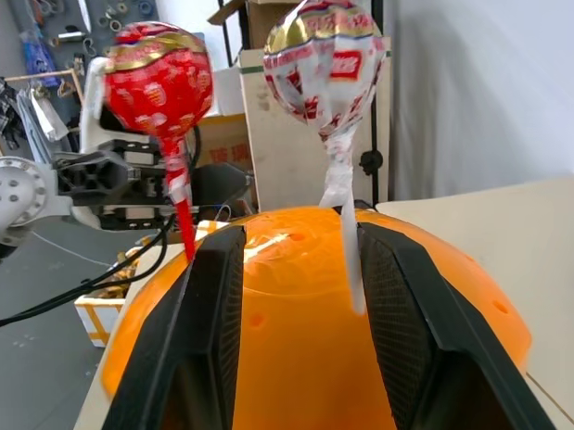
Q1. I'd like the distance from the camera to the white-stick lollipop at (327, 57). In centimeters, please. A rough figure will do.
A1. About 10 centimeters.

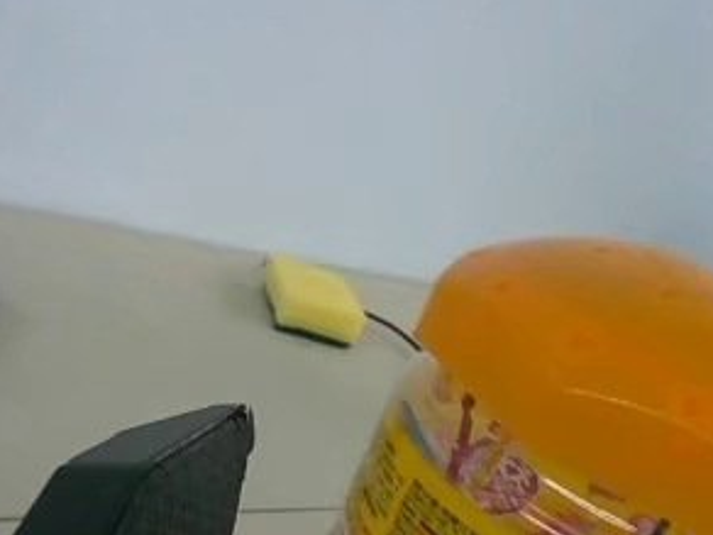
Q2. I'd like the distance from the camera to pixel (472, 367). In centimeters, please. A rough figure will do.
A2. About 17 centimeters.

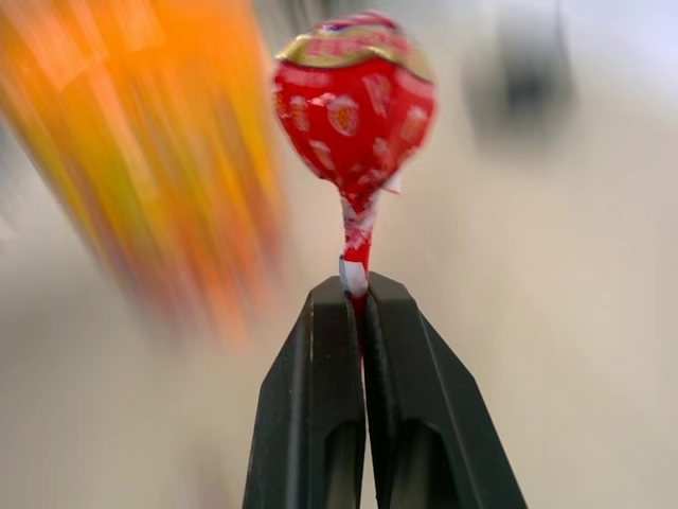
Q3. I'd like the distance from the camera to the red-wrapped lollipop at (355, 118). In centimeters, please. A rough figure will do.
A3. About 7 centimeters.

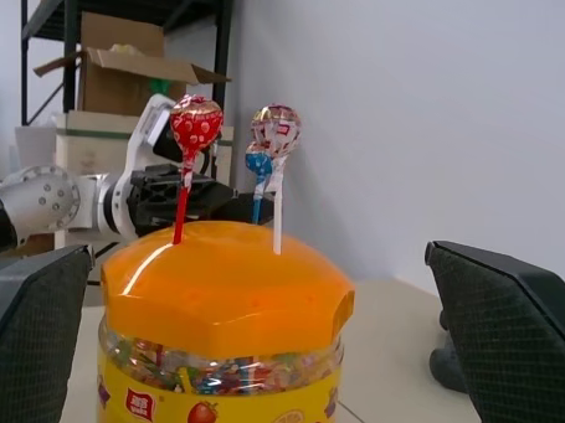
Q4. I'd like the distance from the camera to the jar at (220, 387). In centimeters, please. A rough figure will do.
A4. About 24 centimeters.

